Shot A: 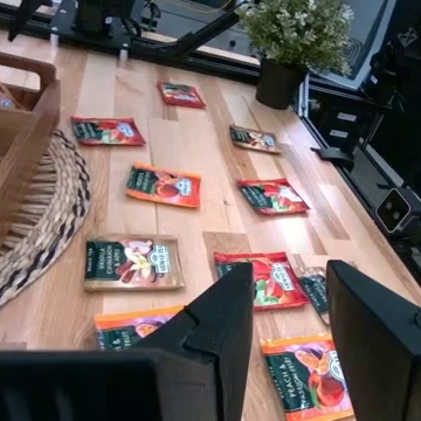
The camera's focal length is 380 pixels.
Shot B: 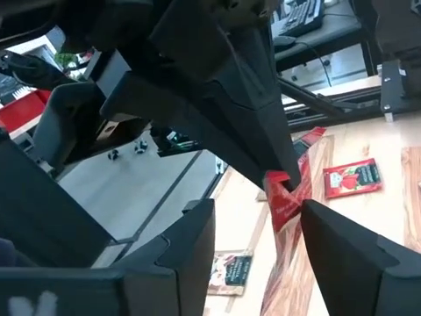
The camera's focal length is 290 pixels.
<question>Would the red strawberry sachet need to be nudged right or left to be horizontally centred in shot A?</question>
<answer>left</answer>
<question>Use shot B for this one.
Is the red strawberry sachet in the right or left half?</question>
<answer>right</answer>
